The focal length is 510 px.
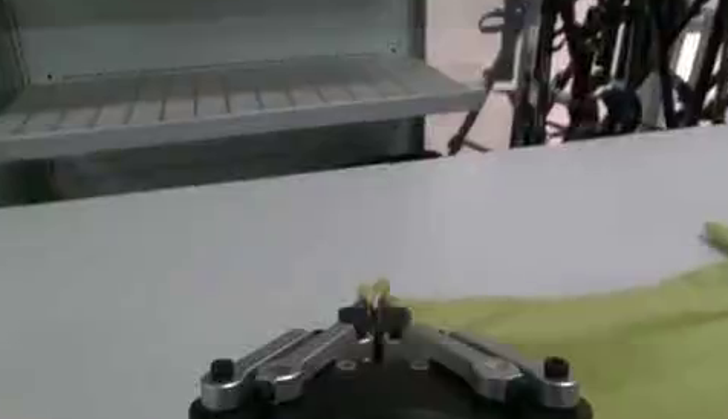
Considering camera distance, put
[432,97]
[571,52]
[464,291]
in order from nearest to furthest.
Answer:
[464,291], [432,97], [571,52]

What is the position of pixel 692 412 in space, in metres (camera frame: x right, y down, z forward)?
(0.150, 0.093, 0.242)

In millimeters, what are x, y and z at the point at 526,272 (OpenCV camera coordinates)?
(106, 41, 338)

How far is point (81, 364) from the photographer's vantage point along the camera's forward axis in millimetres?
266

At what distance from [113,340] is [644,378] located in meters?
0.281

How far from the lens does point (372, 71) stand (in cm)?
110.1

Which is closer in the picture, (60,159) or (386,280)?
(386,280)

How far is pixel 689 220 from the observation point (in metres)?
0.399

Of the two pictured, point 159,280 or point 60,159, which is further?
point 60,159

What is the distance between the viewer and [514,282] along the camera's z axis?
32.9 centimetres

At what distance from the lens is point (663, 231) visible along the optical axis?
385mm

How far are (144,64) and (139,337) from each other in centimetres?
94.4

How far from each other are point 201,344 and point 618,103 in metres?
1.222

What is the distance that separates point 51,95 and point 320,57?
1.899 feet

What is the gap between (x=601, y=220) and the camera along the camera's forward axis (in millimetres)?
398

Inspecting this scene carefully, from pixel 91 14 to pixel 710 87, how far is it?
152.8cm

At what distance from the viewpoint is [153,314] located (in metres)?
0.301

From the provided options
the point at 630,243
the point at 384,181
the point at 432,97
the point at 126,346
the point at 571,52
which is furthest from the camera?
the point at 571,52

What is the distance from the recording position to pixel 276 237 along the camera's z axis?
37.3cm

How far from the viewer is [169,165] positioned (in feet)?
3.760

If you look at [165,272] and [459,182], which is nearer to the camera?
[165,272]

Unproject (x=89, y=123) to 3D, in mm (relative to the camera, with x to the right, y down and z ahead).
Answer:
(-461, -145, 815)

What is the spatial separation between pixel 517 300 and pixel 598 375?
63mm
